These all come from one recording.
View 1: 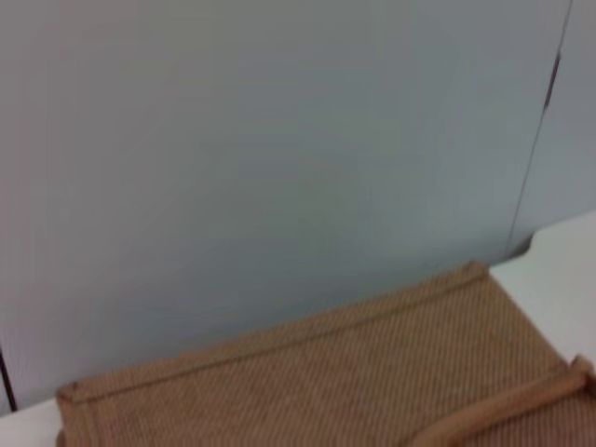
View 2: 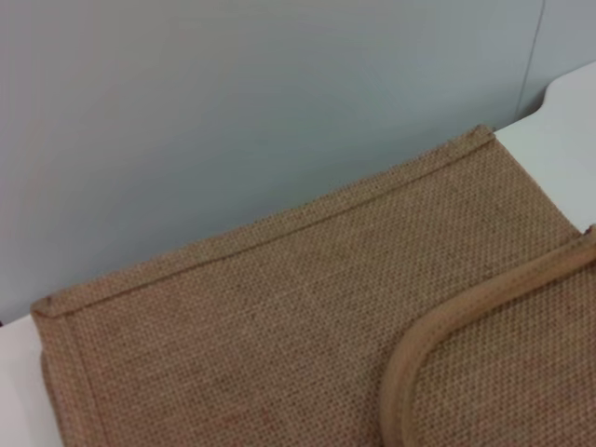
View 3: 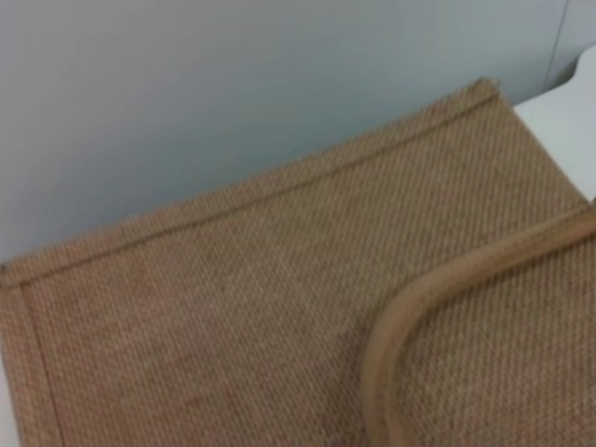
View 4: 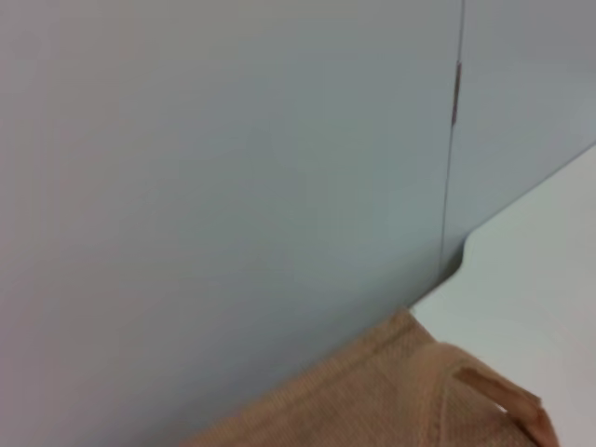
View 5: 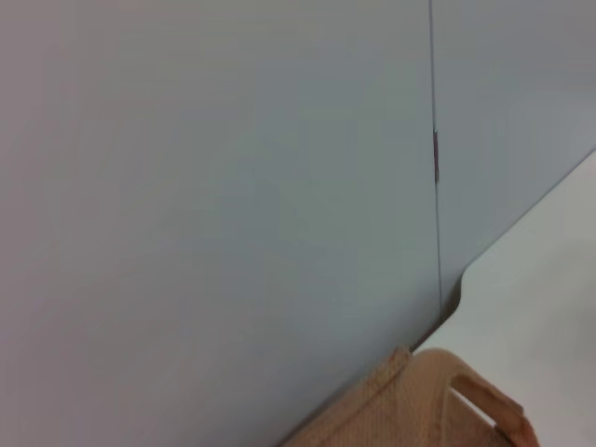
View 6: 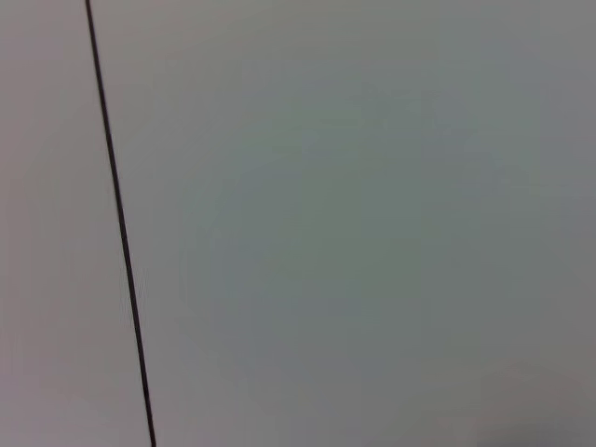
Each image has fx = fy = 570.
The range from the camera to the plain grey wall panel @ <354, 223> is 39.2 cm.
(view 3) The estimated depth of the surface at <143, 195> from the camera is 32.0 cm.
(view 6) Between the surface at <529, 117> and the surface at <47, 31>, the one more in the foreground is the surface at <47, 31>.
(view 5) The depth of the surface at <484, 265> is 53.6 cm.
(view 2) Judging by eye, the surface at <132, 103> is 28.2 cm from the camera.
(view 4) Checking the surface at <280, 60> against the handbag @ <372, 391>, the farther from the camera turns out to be the handbag @ <372, 391>.
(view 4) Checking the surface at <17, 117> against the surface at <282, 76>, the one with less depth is the surface at <17, 117>.
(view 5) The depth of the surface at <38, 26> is 23.0 cm.
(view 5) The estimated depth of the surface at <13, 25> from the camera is 22.5 cm.
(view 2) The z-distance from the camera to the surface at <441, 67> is 38.5 cm.
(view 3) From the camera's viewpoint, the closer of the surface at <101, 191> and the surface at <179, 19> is the surface at <179, 19>.
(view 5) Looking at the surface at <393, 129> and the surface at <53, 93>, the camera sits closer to the surface at <53, 93>.
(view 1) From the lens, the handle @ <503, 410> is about 33.1 cm away.
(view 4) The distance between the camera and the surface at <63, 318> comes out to 28.3 cm.
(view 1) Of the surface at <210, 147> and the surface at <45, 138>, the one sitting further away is the surface at <210, 147>.
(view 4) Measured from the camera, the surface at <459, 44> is 38.3 cm away.
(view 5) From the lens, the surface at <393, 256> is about 45.6 cm away.
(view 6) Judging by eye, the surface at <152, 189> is 36.5 cm from the camera.
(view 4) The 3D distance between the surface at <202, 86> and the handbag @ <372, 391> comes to 21.5 cm.
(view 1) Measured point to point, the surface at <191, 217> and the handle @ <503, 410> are 21.2 cm apart.
